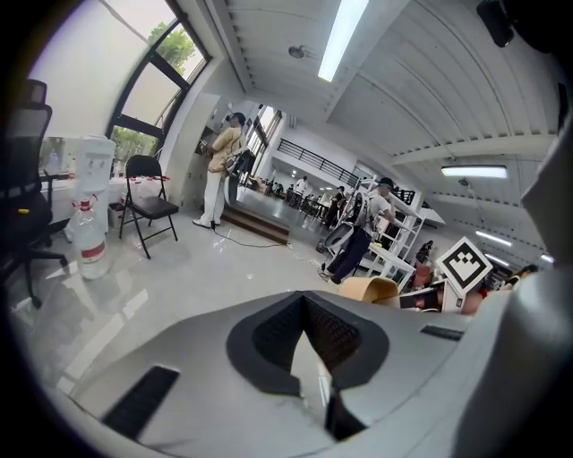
Tell me how far into the scene the surface at (214, 202) sits, measured from the camera. I need it in metres.
=> Around 1.68 m.
Of the surface at (236, 299) and the surface at (231, 274), which lies nearer to the camera?
=> The surface at (236, 299), it seems.
Find the real distance, not the image one, between the surface at (285, 135) and the surface at (214, 202). I need it in metres.
=> They're about 3.31 m apart.
